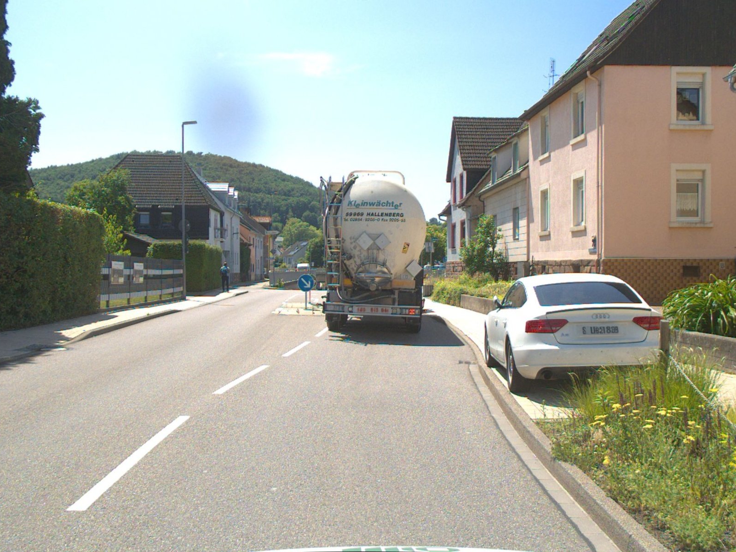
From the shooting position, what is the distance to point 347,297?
1735cm

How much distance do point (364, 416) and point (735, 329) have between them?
23.3 ft

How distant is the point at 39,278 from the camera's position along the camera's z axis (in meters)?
17.1

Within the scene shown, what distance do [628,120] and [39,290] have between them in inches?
682

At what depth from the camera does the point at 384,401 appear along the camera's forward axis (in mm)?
8921

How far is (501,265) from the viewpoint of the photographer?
3466 centimetres

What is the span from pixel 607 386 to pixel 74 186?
50614 millimetres

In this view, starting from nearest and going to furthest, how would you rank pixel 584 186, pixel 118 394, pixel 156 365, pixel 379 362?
1. pixel 118 394
2. pixel 156 365
3. pixel 379 362
4. pixel 584 186

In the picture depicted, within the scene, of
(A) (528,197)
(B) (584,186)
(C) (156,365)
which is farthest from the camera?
(A) (528,197)

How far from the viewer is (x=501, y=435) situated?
7244 mm

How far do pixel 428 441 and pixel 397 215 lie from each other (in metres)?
10.7

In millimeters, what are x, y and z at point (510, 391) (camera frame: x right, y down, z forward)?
(1756, 1360, 9202)

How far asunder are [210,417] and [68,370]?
443 centimetres

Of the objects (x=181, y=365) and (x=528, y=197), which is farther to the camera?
(x=528, y=197)

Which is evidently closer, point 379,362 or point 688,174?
point 379,362

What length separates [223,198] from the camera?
257 ft

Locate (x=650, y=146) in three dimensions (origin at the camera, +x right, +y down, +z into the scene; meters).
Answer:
(8.67, -3.80, 22.86)

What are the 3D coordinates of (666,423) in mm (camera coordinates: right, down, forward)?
(2192, 1034, 5476)

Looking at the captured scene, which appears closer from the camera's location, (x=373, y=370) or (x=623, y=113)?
(x=373, y=370)

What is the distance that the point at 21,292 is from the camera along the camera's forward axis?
1723 centimetres

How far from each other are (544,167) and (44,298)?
1905 centimetres

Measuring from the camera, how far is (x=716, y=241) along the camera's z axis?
906 inches

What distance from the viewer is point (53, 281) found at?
1800 cm
